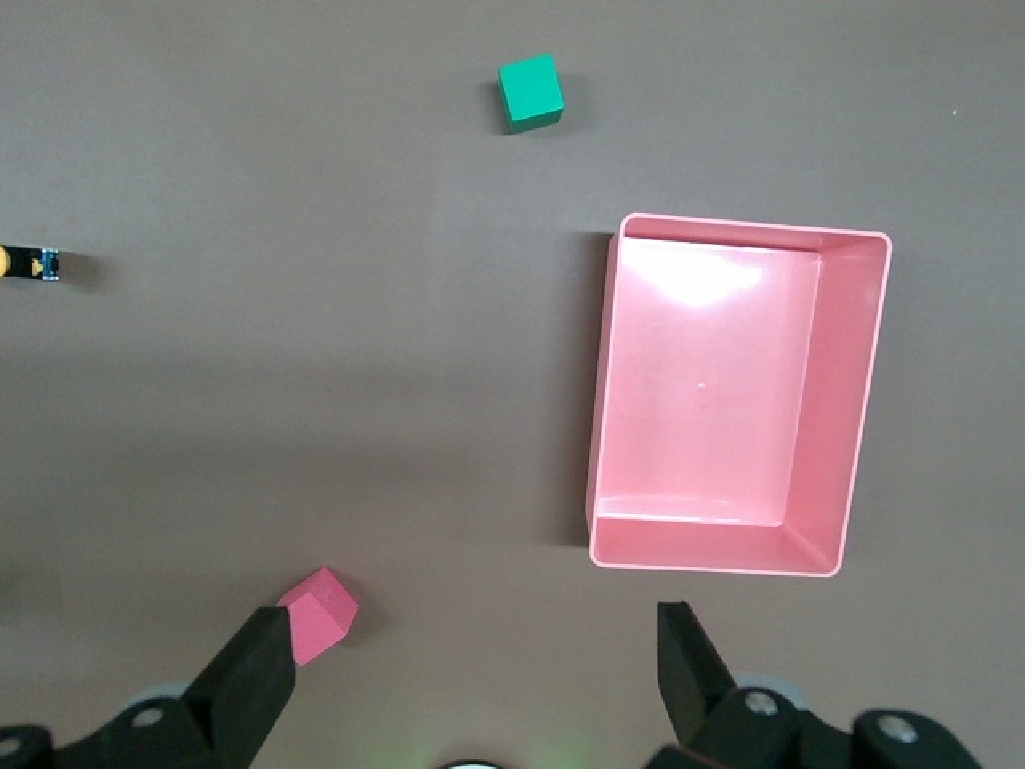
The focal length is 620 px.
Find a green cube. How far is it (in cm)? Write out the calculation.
Location: (529, 84)
Edge pixels: (502, 100), (559, 87)
Span in the image = sqrt((559 - 502)**2 + (100 - 87)**2) = 58 px
Physical span ~ 5.1 cm
Depth = focal length * physical span / span in the image = 620 * 5.1 / 58 = 54.5 cm
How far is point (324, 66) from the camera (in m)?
0.592
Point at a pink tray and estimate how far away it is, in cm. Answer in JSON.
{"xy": [742, 327], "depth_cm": 64.5}
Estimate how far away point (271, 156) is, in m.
0.604
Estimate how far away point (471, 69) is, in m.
0.596
